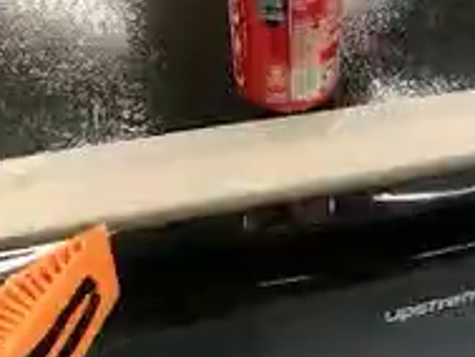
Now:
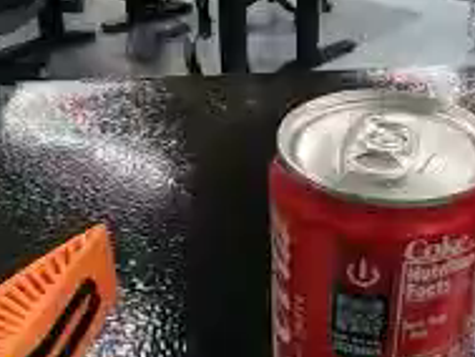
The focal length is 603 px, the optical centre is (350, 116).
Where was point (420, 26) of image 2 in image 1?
out of view
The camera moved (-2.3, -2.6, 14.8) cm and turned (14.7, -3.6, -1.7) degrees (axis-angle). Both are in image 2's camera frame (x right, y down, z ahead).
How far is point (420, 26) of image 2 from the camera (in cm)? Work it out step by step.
In image 1: out of view, so can't triangulate
Depth ≈ 331.0 cm
